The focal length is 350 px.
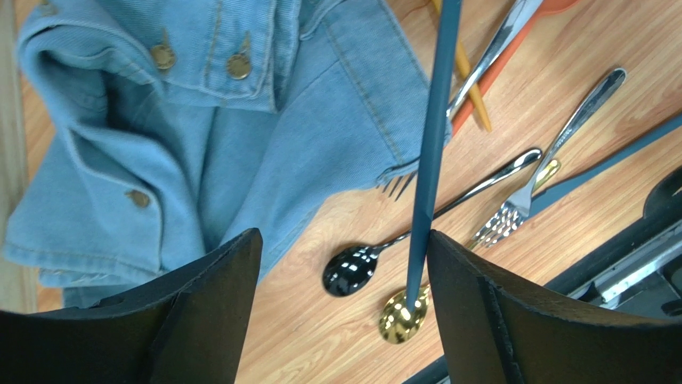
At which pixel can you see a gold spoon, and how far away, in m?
(396, 319), 0.300 m

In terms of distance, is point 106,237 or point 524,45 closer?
point 524,45

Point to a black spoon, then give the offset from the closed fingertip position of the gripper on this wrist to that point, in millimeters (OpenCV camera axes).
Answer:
(352, 270), offset (6, 45, 145)

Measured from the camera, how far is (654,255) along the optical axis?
29.7 cm

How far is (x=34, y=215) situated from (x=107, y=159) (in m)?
0.107

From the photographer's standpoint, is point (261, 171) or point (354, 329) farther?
point (354, 329)

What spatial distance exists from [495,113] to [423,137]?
0.542 ft

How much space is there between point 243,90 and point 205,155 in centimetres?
7.2

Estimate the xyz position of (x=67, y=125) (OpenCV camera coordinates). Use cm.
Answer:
(-16.7, -4.2, 20.5)

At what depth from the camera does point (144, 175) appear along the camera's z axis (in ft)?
0.846

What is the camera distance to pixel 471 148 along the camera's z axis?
27.9 cm

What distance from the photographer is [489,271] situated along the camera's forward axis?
0.097 meters

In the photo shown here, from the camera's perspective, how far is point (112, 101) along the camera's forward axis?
0.270 metres

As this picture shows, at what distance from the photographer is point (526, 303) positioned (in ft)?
0.238

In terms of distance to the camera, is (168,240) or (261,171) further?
(168,240)

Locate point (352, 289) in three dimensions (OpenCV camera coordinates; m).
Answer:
(0.006, 0.081, 0.299)

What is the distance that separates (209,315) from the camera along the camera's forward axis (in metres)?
0.093

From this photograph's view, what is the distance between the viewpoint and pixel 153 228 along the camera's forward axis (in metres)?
0.274

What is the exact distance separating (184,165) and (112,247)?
11.1cm
